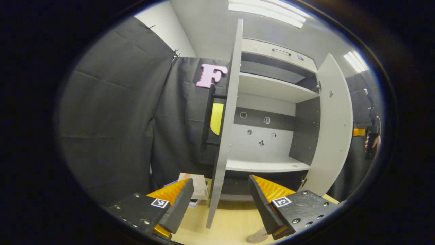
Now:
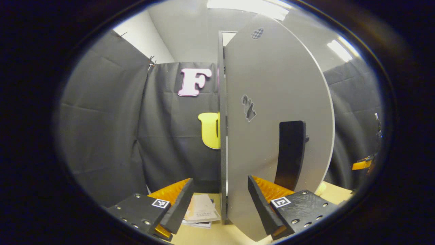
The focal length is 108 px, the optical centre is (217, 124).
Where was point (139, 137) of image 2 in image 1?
[155, 115]
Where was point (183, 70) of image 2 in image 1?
[202, 65]
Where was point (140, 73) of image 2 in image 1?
[165, 63]
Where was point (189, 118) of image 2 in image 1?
[202, 106]
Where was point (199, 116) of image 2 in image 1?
[211, 106]
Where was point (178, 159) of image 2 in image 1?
[185, 139]
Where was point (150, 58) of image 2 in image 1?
[174, 51]
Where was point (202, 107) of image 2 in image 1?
[214, 98]
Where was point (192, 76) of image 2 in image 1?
[210, 71]
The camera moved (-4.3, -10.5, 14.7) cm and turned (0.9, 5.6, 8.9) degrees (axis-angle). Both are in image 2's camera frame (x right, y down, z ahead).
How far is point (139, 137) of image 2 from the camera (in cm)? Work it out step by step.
Same point in image 1: (155, 115)
Lens distortion: too large to triangulate
Estimated depth ~ 79.6 cm
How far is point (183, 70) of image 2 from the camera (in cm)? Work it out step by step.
Same point in image 1: (202, 65)
Lens distortion: too large to triangulate
Estimated depth ~ 99.4 cm
